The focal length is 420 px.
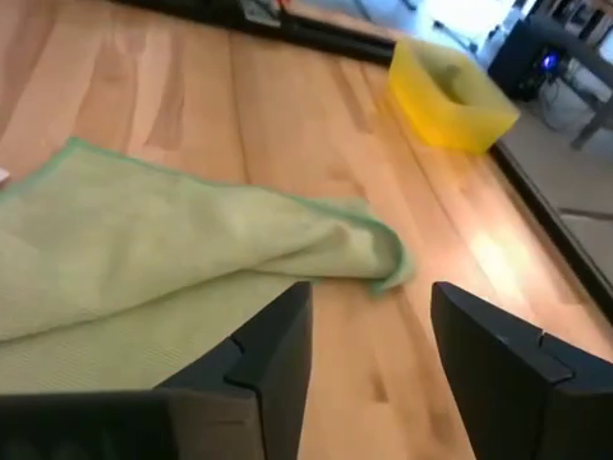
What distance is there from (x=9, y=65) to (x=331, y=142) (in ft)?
1.006

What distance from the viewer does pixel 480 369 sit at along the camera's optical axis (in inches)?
3.06

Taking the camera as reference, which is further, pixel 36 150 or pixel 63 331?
pixel 36 150

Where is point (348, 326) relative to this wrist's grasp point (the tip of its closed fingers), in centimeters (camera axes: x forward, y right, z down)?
(20.0, 1.1, 5.3)

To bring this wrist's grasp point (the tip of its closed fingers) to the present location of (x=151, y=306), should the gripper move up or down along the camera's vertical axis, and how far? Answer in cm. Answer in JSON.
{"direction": "down", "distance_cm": 2.9}

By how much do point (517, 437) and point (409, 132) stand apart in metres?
0.510

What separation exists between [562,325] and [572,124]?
3.523m

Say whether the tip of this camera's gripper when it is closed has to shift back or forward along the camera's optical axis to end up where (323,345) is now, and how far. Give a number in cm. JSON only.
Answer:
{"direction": "forward", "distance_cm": 18.4}

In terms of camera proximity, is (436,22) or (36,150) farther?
(436,22)

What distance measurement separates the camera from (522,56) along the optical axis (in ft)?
10.127

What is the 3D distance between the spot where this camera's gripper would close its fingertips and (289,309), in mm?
33

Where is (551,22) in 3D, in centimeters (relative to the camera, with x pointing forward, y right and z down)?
(305.0, 190.0, -161.6)

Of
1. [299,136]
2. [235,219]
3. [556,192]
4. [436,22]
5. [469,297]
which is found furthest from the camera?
[436,22]

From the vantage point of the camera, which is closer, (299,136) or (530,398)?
(530,398)

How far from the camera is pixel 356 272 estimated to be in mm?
329

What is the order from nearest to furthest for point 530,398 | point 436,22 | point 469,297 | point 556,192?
point 530,398 → point 469,297 → point 556,192 → point 436,22

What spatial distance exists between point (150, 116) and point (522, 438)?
16.17 inches

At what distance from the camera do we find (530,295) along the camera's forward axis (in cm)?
39.0

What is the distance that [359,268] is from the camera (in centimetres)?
32.7

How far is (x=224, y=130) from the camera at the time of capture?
424 millimetres

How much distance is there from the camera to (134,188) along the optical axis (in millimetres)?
326

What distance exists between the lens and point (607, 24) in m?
2.906

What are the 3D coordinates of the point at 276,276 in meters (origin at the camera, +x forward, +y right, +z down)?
(0.316, -0.022, 0.035)

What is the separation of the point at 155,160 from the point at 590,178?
3.164 metres

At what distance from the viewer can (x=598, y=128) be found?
2.906 metres

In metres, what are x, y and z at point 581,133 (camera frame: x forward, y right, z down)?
(2.991, 2.106, -0.739)

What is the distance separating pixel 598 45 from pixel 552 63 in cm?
34.5
